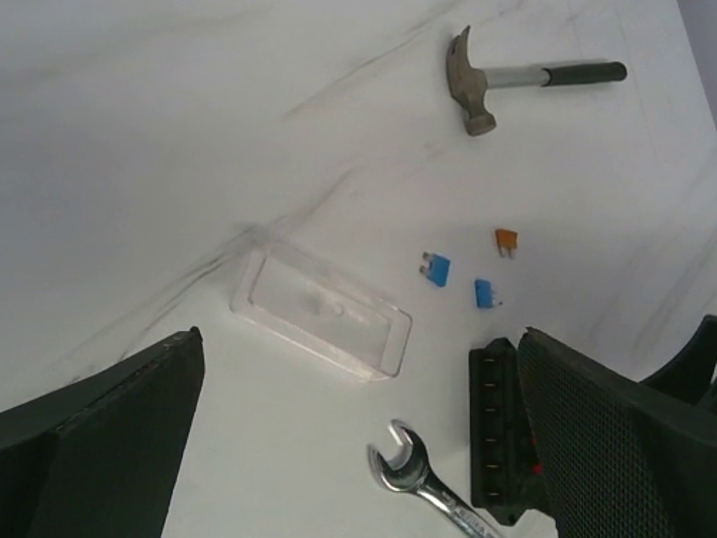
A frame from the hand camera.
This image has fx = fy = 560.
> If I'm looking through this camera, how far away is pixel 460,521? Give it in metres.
0.322m
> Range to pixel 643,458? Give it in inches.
3.5in
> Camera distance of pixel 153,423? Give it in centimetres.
11.7cm
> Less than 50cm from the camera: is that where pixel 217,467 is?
yes
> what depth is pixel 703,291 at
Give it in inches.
21.7in
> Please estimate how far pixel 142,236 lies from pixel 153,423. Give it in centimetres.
16.3cm
